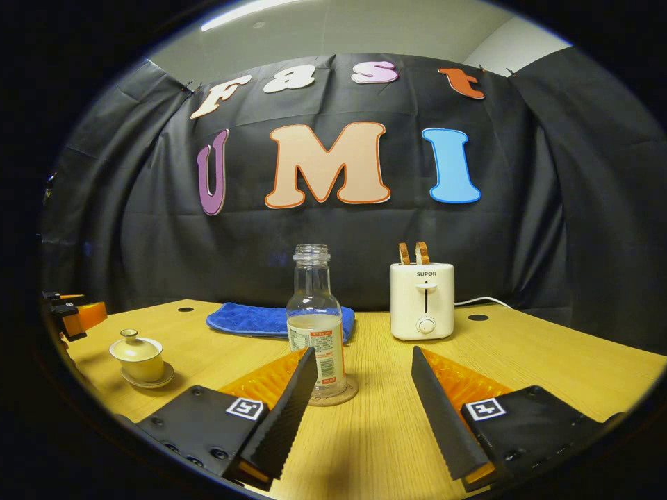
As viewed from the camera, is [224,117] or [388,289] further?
[224,117]

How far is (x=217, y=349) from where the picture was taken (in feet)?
1.095

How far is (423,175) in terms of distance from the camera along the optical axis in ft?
1.891

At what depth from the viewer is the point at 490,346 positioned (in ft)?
0.915

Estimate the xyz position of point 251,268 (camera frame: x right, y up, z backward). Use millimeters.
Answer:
(-268, -65, -682)

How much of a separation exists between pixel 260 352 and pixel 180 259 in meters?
0.646

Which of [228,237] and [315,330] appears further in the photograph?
[228,237]

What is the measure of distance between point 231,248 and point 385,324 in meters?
0.550

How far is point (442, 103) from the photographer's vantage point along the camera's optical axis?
55.5 cm

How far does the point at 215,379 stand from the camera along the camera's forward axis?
22.8cm

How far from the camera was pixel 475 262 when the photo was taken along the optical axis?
1.795ft

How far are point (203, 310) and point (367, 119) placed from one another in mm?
878

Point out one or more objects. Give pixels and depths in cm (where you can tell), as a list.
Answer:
- lidded cream teacup (137, 354)
- folded blue towel (252, 321): 45.6 cm
- round coaster (338, 398): 20.1 cm
- wooden table (549, 361)
- white toaster (422, 298): 35.7 cm

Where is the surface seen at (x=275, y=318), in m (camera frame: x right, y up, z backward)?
(-0.136, -0.173, -0.473)

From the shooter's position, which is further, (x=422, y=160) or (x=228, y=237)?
(x=228, y=237)

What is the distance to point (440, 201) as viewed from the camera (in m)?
0.567

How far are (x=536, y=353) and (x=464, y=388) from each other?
309mm

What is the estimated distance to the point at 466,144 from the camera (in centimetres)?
54.3
